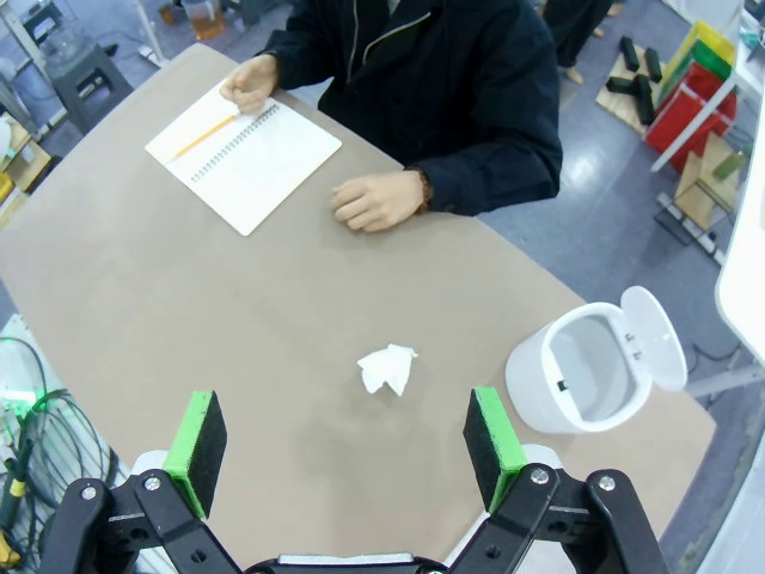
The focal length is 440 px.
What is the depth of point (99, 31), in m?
1.947
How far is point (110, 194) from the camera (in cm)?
62.2
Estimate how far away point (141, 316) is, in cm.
56.4
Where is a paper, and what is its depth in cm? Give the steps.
Pixel: (387, 368)
Endpoints: (357, 365), (411, 372)
Span in pixels = sqrt((411 - 357)^2 + (372 - 365)^2) = 54 px
True span: about 6.9 cm
Depth = focal length * true span / span in pixels = 440 * 6.9 / 54 = 56.2 cm
